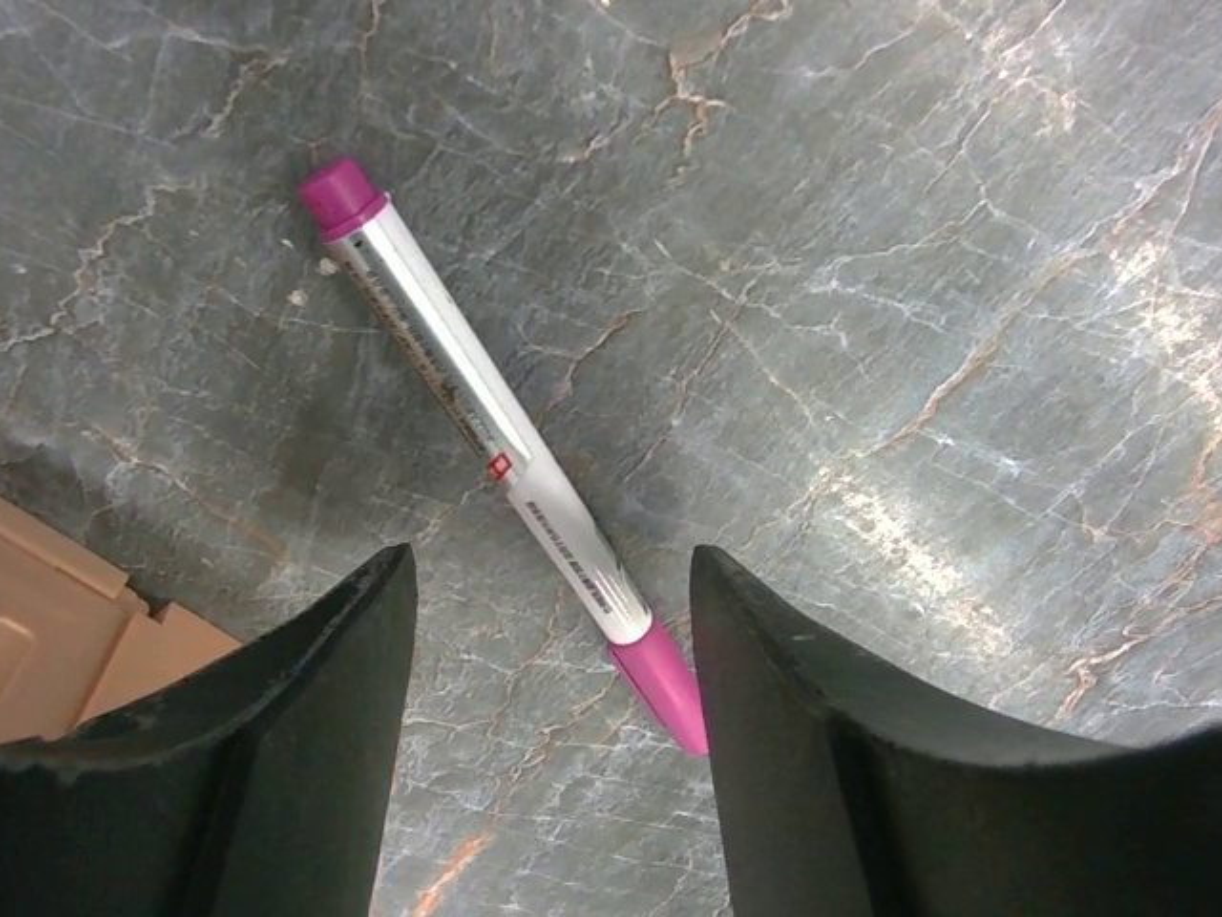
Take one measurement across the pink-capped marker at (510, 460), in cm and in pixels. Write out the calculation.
Real size ≈ 1.1 cm
Opposite edges: (489, 475), (542, 441)
Size in the image = √((542 - 489)² + (475 - 441)²) = 63 px
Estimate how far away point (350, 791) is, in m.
0.102
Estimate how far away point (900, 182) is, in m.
0.119
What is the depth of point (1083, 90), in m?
0.112
